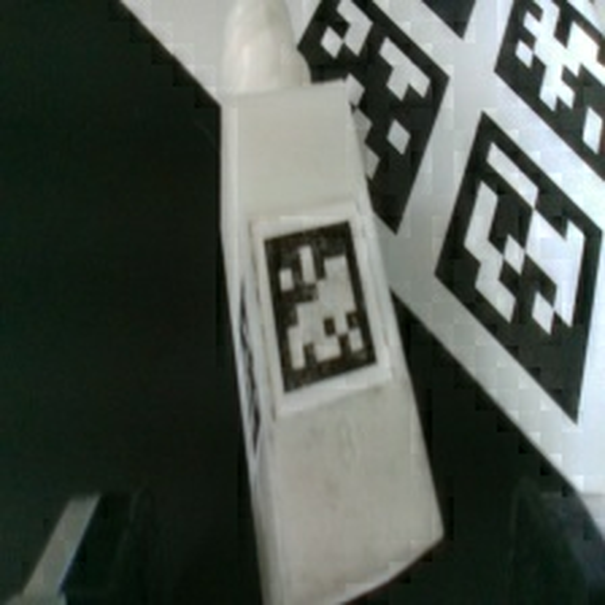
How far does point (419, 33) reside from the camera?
16.0cm

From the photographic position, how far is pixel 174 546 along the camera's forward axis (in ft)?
0.32

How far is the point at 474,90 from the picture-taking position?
15.7 centimetres

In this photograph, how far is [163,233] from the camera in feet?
0.39

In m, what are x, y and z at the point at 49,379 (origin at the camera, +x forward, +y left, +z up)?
(0.101, 0.061, -0.011)

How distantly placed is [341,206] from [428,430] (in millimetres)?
47

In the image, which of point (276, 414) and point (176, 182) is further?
point (176, 182)

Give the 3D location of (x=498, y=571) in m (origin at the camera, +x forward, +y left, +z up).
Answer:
(0.110, -0.049, -0.040)

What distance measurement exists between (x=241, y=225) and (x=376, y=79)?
0.08m

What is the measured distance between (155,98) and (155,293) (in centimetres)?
3.8

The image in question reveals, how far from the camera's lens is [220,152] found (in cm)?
12.8

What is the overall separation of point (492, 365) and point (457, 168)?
4.1 centimetres

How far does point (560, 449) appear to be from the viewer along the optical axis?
12.3cm

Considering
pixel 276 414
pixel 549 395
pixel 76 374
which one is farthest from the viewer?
pixel 549 395

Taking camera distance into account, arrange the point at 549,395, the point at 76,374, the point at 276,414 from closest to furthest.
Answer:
the point at 276,414
the point at 76,374
the point at 549,395

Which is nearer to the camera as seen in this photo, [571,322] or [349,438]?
[349,438]

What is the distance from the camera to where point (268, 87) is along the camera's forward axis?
0.10 m

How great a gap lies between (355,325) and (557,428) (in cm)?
7.7

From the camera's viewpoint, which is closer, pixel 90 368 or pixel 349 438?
pixel 349 438

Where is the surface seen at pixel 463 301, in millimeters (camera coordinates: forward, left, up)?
(131, -48, -1)

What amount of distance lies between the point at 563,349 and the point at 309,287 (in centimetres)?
9.2

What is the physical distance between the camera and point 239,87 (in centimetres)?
10.3

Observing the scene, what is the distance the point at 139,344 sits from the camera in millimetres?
108
